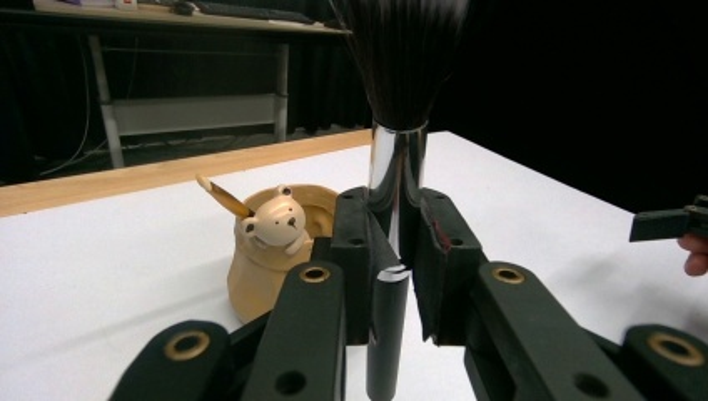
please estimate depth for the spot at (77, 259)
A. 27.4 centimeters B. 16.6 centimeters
A
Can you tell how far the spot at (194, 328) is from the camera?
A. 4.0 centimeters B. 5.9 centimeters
B
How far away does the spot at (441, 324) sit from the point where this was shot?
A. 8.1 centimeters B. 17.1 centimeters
A
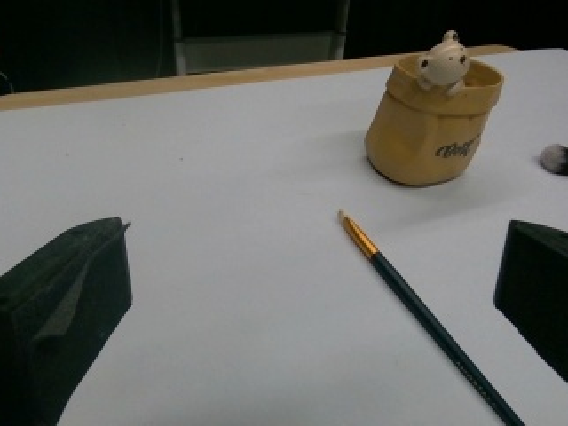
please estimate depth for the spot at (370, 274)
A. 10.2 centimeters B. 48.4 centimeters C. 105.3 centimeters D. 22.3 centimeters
D
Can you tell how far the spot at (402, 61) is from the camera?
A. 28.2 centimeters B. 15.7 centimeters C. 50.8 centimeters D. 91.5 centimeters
A
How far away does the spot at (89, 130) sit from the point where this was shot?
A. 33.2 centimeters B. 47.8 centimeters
A
